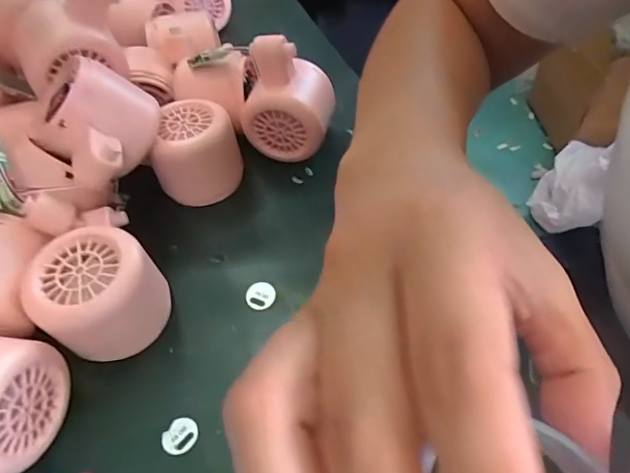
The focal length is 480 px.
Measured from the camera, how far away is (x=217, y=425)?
0.236 m

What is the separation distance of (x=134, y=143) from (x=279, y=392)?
23.3 centimetres

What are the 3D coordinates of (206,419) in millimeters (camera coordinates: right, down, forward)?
(-52, 89, 239)

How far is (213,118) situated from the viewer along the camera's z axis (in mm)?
309

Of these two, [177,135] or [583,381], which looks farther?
[177,135]

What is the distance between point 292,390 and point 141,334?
0.611 ft

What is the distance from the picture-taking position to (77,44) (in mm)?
294

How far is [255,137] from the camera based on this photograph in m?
0.337

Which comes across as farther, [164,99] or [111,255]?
[164,99]

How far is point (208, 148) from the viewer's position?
30.2 centimetres

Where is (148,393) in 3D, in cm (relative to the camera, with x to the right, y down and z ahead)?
(-8.4, 8.0, 25.1)

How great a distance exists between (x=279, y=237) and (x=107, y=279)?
10.6 cm

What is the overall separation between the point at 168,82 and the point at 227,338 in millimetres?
197

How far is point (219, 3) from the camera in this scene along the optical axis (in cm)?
46.9

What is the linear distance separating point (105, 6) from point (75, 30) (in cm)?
3.3

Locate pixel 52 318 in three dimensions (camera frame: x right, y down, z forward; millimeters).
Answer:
(-121, 38, 230)

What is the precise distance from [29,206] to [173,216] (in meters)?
0.089

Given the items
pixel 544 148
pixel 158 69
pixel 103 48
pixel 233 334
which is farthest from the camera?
pixel 544 148

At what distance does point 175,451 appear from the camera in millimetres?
232

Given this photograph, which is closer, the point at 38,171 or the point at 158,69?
the point at 38,171

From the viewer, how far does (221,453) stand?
229 millimetres

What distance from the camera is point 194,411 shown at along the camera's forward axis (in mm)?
243

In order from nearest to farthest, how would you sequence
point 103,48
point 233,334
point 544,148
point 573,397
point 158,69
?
point 573,397, point 233,334, point 103,48, point 158,69, point 544,148
